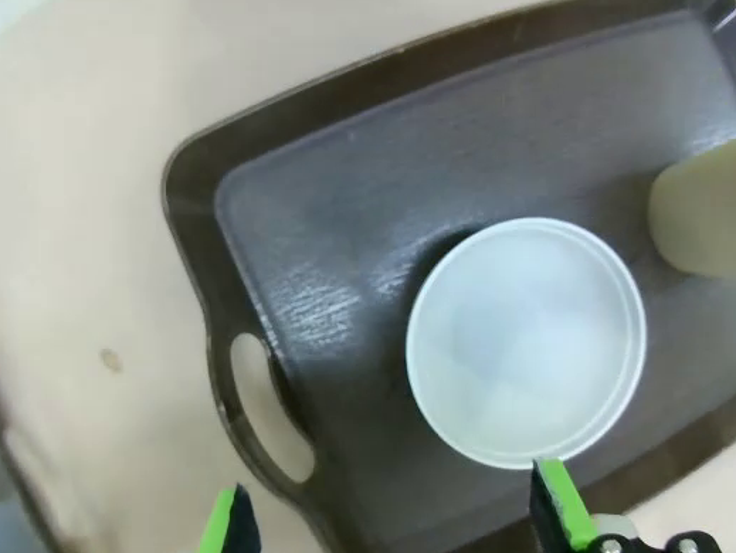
- I need the actual distance from the spot at <535, 77> to the spot at <634, 470>, not the on-screen one. (Unit: centimeters) No need to be exact. Format: JSON
- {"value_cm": 25}
- Which is farther from the spot the photo was taken from, the spot at <535, 77> or the spot at <562, 499>? Format: JSON
- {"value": "spot at <535, 77>"}
- Of the two, the spot at <634, 470> and the spot at <14, 33>, which one is farther back? Format: JSON
- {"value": "spot at <634, 470>"}
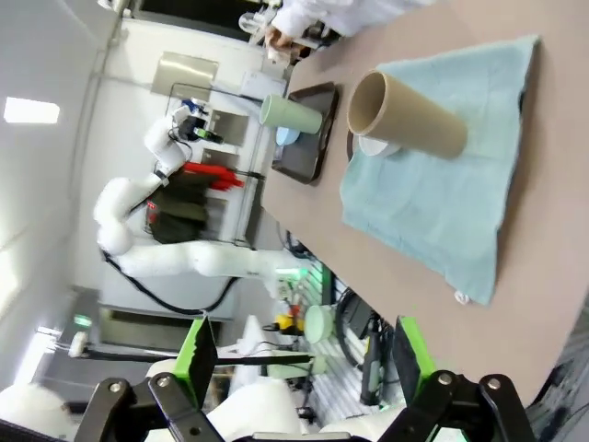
- I need the actual distance from the spot at <472, 315> to the spot at <516, 304>, not the on-screen one. (Unit: centimeters) No need to be exact. Format: JSON
- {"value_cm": 7}
- Which is farther from the spot the photo was taken from, the spot at <472, 315> or the spot at <516, 304>? Format: JSON
- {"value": "spot at <472, 315>"}
- Of the two, the spot at <321, 350> and the spot at <78, 178>, which one is farther back? Format: JSON
- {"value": "spot at <78, 178>"}
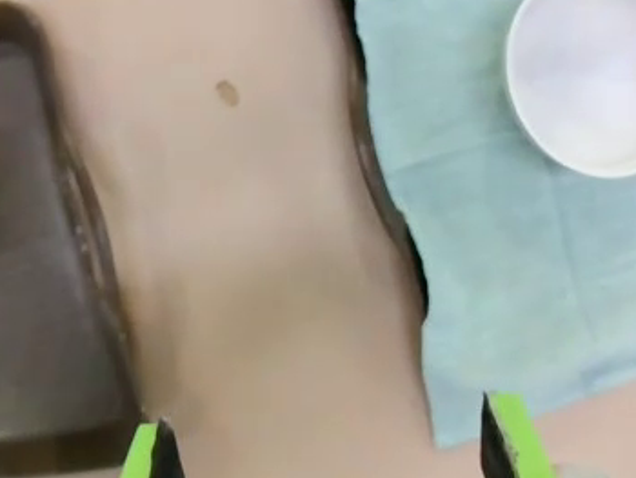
- I need the actual distance from the spot at <607, 362> to the spot at <93, 231>, not the on-screen one. (Unit: centimeters) No need to be exact. Format: JSON
- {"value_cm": 32}
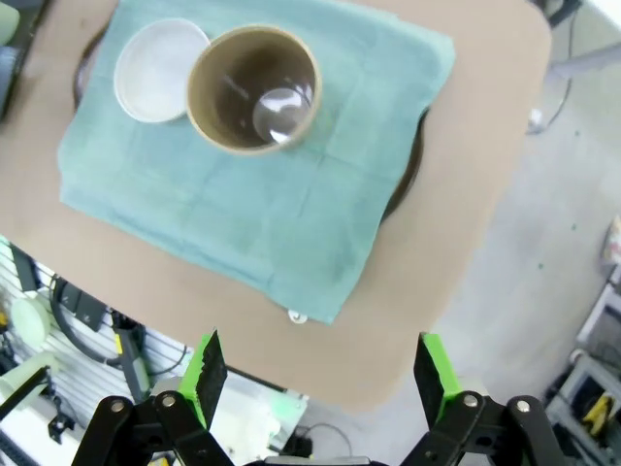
- I need the actual distance from the spot at <359, 238> to the spot at <261, 449>, not the on-screen one. (Unit: centimeters) No need to be exact. Format: JSON
- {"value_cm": 42}
